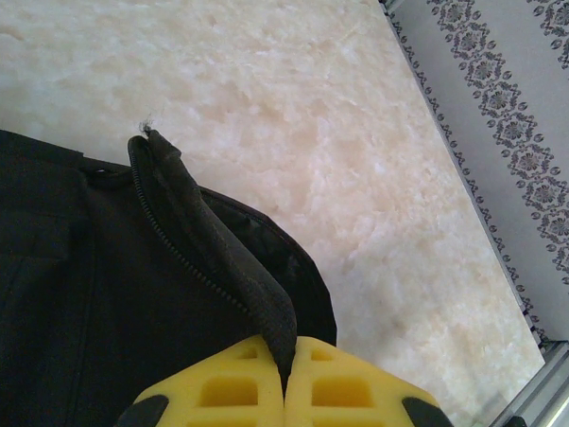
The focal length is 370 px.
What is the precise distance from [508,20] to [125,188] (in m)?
0.653

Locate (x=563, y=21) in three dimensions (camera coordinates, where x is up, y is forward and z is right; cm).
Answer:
(28.5, 55.5, 41.5)

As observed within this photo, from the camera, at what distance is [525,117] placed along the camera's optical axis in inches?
24.52

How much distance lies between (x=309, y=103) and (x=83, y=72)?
0.276 meters

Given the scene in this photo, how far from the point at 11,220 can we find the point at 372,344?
380 mm

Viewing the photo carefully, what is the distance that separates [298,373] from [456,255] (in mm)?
561

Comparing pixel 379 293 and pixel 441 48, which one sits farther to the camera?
pixel 441 48

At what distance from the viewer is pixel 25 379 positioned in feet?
0.813

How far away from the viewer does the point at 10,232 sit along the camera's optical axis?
273mm

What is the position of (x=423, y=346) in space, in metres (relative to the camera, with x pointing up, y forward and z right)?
(-0.172, 0.475, 0.180)

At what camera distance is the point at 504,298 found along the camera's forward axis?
0.594m

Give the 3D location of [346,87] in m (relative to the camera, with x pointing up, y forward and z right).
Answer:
(0.190, 0.566, 0.094)

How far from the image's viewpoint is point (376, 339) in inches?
17.39

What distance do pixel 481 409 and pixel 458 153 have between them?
45.3 centimetres

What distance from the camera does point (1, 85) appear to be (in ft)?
1.076

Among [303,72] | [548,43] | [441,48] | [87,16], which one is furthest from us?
[441,48]

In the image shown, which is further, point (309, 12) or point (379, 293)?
point (309, 12)

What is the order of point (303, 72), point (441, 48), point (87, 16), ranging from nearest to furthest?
point (87, 16)
point (303, 72)
point (441, 48)

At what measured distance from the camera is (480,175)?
703 millimetres

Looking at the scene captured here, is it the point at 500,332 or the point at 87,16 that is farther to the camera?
the point at 500,332

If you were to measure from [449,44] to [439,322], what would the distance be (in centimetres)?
51.1

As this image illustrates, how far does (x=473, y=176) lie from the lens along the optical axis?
0.715 metres

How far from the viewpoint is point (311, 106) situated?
0.514m
